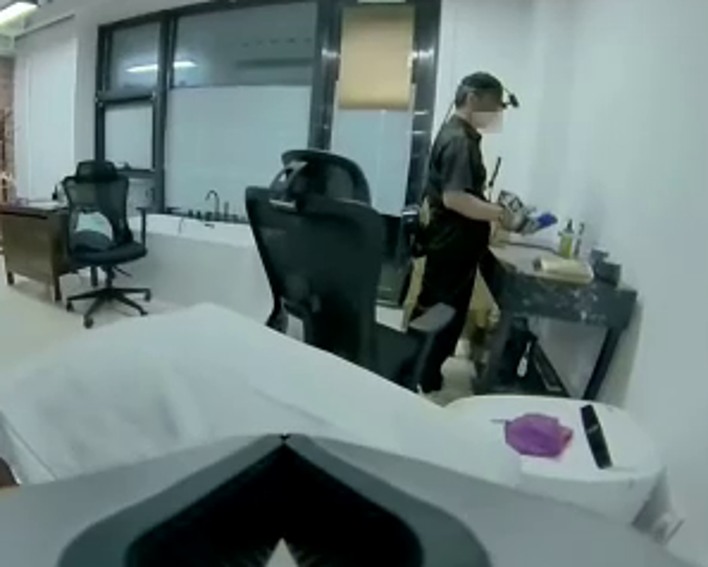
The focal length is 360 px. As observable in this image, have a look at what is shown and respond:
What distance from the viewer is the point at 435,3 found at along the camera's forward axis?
7.743ft

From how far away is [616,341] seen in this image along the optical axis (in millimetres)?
1255

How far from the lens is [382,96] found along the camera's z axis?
8.741 ft

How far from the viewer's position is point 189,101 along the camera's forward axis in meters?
2.944

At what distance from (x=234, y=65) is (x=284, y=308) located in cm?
278.4

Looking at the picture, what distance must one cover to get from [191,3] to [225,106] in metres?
1.127

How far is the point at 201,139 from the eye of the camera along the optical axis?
9.932ft

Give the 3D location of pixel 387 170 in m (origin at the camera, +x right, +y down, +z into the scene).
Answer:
(0.281, -0.903, 2.829)

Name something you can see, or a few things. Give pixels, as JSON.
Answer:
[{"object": "covered pillow", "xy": [170, 382]}]

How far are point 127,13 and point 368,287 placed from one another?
156.43 inches

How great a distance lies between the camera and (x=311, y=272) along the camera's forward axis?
1.039 meters

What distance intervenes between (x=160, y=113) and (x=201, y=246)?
5.587 ft

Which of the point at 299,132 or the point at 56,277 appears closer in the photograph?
the point at 56,277

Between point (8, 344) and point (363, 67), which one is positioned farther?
point (363, 67)

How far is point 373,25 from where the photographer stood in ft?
8.185

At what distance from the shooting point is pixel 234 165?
9.944 feet

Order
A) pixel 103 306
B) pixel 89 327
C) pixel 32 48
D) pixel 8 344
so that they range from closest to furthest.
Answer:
1. pixel 8 344
2. pixel 89 327
3. pixel 103 306
4. pixel 32 48

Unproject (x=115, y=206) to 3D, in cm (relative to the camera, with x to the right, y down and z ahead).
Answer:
(-181.0, -58.8, 233.7)
